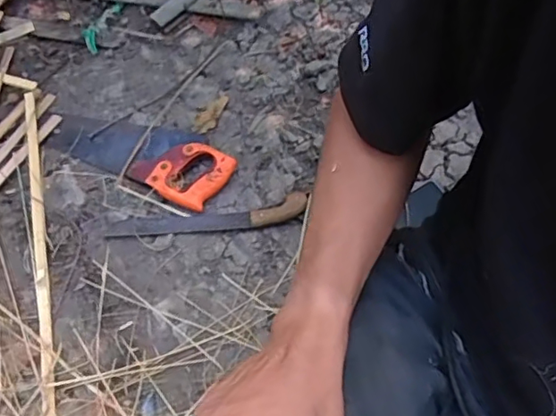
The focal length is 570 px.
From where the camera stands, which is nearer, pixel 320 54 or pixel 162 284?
pixel 162 284

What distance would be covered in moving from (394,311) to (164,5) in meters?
0.868

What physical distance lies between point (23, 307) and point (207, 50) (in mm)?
547

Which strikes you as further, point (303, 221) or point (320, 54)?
point (320, 54)

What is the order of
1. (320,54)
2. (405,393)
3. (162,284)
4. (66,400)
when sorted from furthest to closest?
1. (320,54)
2. (162,284)
3. (66,400)
4. (405,393)

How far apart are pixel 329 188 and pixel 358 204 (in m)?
0.027

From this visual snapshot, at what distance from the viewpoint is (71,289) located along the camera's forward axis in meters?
0.869

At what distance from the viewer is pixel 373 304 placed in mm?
424

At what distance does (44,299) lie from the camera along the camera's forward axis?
2.824ft

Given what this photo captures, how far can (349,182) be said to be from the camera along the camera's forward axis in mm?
417

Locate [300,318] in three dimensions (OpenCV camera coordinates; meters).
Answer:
(0.015, 0.074, 0.380)

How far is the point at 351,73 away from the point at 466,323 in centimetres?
20.5

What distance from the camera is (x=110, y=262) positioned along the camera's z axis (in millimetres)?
872

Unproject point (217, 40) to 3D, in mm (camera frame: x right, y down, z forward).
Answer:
(-113, -315, 1071)

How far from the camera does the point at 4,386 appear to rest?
80.7 cm

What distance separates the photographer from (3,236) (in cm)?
91.5

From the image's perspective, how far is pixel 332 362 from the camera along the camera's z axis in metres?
0.369

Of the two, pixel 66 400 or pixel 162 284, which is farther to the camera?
pixel 162 284

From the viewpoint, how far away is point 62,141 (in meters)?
0.977

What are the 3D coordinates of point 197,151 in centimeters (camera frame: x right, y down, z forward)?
(-13.2, -9.4, 94.0)

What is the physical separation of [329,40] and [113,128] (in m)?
0.428

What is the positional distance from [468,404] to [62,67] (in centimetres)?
93.1

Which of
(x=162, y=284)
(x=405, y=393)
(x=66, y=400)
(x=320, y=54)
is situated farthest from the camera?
(x=320, y=54)
